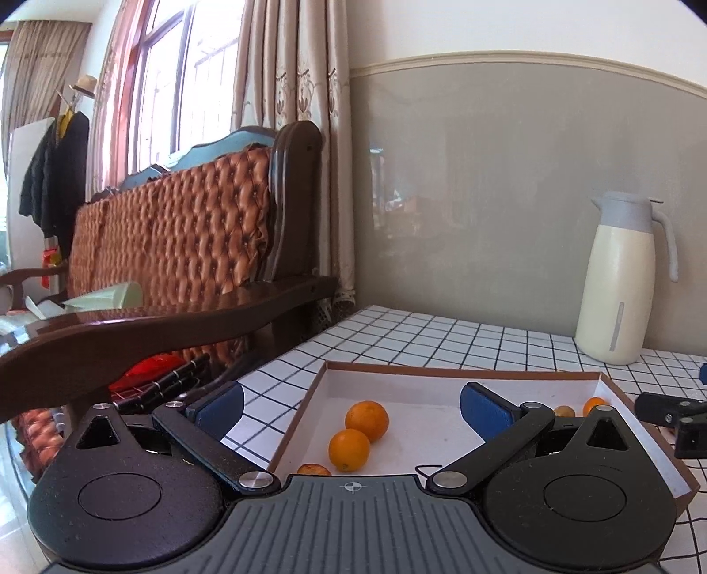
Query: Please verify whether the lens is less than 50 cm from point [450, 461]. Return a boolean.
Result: True
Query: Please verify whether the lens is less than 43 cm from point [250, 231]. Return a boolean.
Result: False
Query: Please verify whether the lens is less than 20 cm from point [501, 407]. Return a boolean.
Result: True
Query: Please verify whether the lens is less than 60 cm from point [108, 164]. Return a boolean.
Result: False
